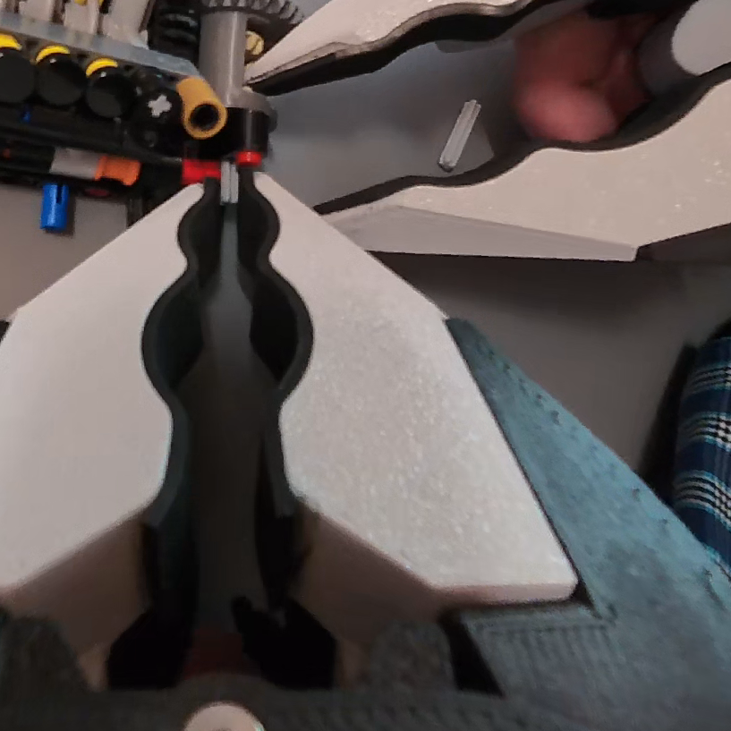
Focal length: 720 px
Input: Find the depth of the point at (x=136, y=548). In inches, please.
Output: Looks like 2.7 inches.
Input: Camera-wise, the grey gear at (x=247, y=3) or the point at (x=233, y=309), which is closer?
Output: That would be the grey gear at (x=247, y=3).
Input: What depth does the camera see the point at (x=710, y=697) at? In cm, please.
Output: That's 6.7 centimeters.
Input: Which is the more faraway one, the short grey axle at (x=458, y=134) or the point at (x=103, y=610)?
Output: The short grey axle at (x=458, y=134) is further away.
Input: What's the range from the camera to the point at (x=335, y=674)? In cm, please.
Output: Looks like 16.5 centimeters.
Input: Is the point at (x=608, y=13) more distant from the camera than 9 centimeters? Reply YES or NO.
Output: YES.
